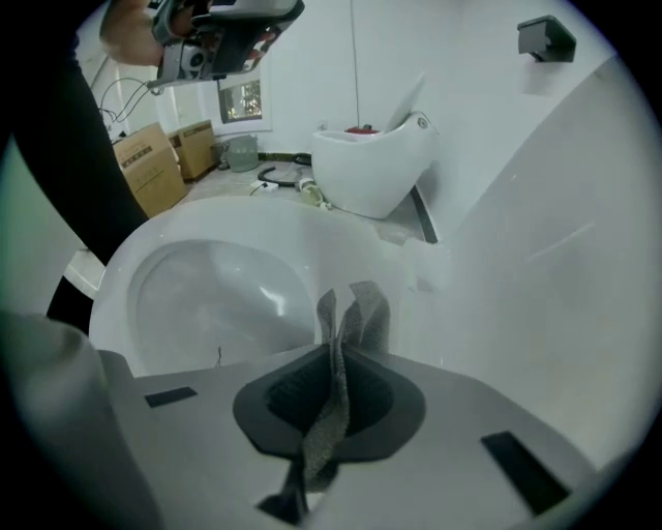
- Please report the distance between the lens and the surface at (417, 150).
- 57.4cm
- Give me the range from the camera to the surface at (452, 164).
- 68.4cm
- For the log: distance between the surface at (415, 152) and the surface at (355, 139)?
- 50.6cm
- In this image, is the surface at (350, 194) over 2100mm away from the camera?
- no
